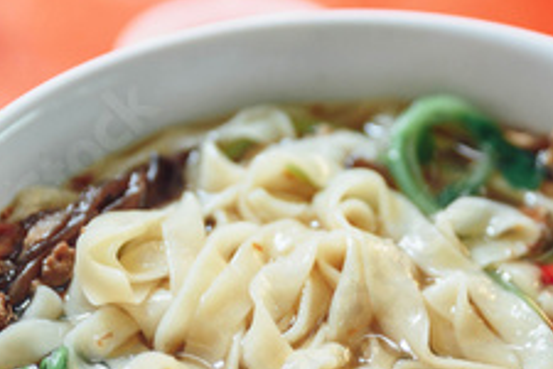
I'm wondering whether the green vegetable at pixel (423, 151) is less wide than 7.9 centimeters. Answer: Yes
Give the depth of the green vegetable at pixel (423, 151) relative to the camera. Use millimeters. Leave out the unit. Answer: 396
